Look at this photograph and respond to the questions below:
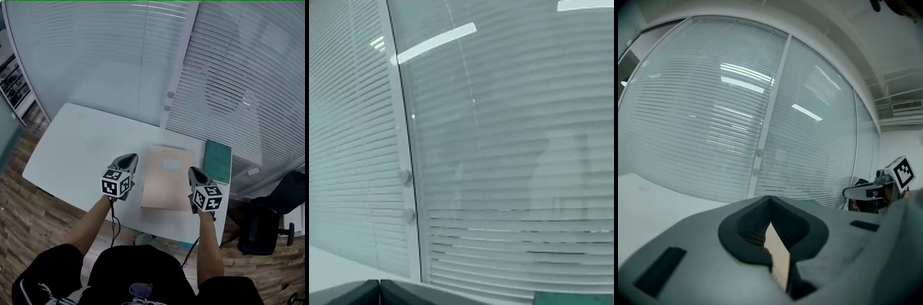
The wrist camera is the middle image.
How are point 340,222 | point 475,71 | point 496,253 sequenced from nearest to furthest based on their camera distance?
point 496,253
point 475,71
point 340,222

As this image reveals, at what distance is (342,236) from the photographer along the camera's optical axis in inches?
20.07

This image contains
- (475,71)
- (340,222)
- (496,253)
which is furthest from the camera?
(340,222)

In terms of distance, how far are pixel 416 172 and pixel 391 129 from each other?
0.146m

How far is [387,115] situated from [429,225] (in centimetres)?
32.3

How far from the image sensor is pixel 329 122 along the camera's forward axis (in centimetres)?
55.8

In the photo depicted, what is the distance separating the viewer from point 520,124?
1.319 feet

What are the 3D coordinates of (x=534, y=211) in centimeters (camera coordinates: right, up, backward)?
(15.3, -11.1, -38.2)

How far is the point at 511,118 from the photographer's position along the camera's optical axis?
0.407 metres

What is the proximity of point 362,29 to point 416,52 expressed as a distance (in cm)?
26.6

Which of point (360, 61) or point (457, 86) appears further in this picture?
point (360, 61)

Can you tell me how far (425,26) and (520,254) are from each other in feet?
1.948

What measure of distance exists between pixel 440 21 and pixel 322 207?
752mm

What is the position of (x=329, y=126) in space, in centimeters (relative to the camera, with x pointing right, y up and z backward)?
(-47.2, 11.8, -55.7)

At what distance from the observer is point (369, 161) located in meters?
0.498

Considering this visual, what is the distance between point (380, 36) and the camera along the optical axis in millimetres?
506

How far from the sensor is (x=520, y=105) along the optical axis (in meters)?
0.404

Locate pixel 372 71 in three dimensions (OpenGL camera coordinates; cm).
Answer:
(-25.1, 26.6, -51.1)

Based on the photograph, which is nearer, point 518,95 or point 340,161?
point 518,95

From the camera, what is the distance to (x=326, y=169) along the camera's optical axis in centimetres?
55.1

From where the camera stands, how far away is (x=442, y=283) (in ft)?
1.330

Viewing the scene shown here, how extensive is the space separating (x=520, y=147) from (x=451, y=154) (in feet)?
0.481

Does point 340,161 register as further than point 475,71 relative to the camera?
Yes
